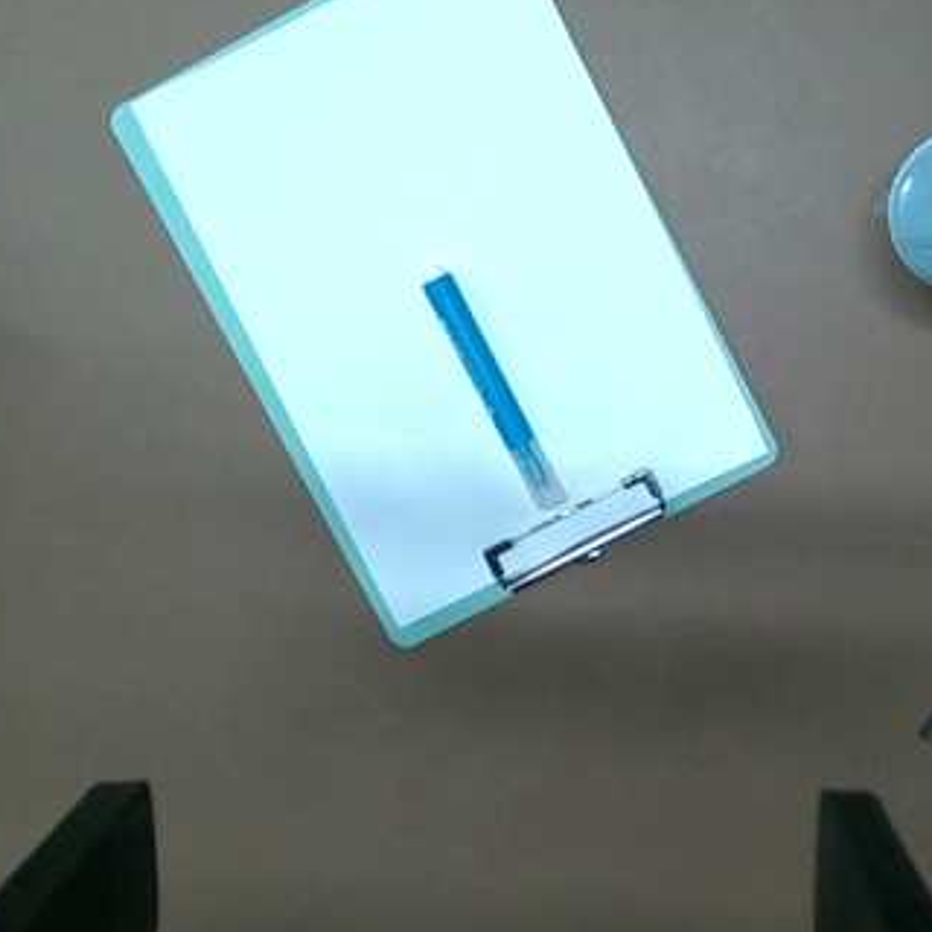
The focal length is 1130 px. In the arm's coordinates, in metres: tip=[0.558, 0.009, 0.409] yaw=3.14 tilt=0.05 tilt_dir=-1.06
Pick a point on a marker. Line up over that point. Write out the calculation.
Marker: at (490, 385)
Going straight down, the gripper lands at: (563, 469)
Offset right in the image ≈ -0.035 m
Offset up in the image ≈ 0.043 m
Image right, in the arm's axes = (cos(yaw), sin(yaw)) = (cos(3.14), sin(3.14)) = (-1.000, 0.002)
Image up, in the arm's axes = (-sin(yaw), cos(yaw)) = (-0.002, -1.000)
Move = offset right × image right + offset up × image up = -0.035 × (-1.000, 0.002) + 0.043 × (-0.002, -1.000) = (0.035, -0.043) m
Goal = tip + move = (0.558, 0.009) + (0.035, -0.043) = (0.593, -0.034) m
Length of the move = √(0.035² + (-0.043)²) = 0.055 m
Already lined up (within 0.02 m)? 0.055 ≥ 0.02, so no
